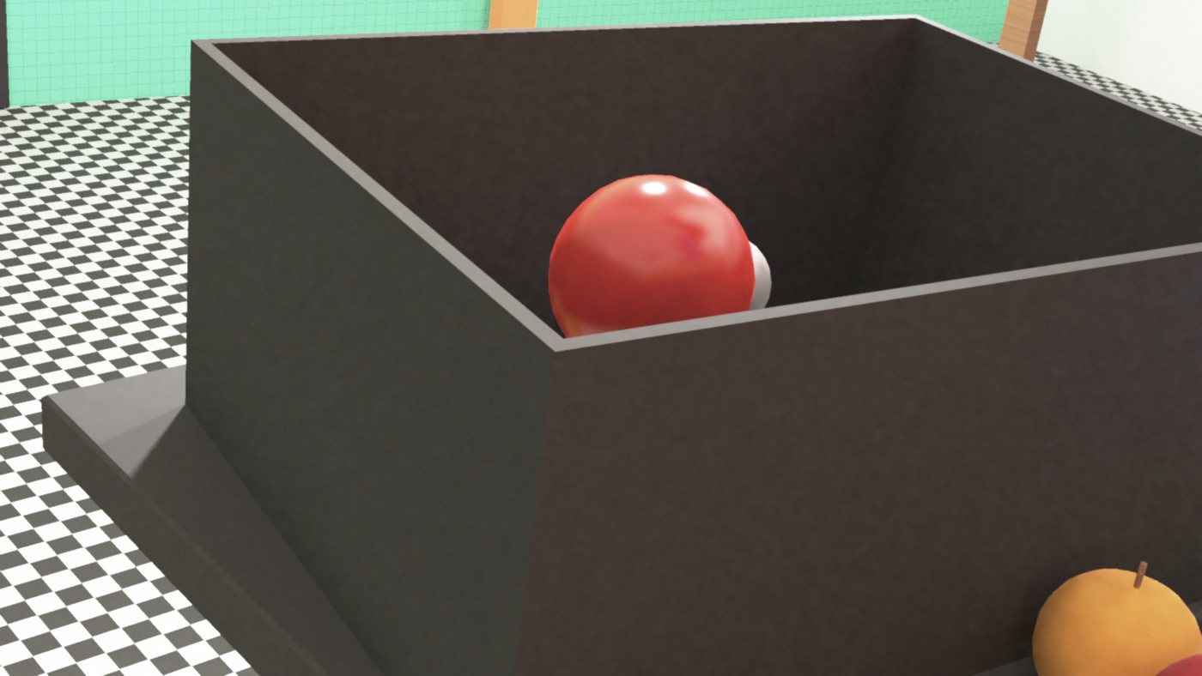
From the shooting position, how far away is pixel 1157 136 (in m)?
0.740

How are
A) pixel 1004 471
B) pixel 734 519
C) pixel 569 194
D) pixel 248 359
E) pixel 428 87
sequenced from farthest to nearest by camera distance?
pixel 569 194
pixel 428 87
pixel 248 359
pixel 1004 471
pixel 734 519

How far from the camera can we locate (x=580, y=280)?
0.595 metres

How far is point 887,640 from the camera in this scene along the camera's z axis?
58.1 centimetres

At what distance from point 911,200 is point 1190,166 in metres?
0.183

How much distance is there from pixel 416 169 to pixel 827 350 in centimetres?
29.8

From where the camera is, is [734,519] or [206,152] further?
[206,152]

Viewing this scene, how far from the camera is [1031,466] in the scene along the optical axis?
58.2 centimetres

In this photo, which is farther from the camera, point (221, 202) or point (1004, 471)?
point (221, 202)

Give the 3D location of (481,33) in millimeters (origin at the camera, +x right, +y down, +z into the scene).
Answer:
(-54, -137, 728)

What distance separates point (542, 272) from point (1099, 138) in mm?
276

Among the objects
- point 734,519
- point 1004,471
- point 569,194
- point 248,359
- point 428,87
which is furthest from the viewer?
point 569,194

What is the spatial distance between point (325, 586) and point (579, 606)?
0.159 meters

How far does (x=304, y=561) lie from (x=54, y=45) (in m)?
3.096

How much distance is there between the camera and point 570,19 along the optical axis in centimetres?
416.8

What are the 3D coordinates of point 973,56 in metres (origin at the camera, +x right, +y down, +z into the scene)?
(0.191, -0.145, 0.831)

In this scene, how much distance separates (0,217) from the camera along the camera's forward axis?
2.920 meters

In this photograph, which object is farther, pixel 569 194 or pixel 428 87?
pixel 569 194

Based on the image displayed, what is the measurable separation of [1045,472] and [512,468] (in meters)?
0.221

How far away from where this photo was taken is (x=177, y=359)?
2511 millimetres

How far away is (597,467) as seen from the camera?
468 millimetres

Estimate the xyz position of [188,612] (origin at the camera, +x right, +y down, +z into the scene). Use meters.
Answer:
(-0.493, 0.329, 1.932)

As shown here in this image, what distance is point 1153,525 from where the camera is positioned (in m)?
0.643
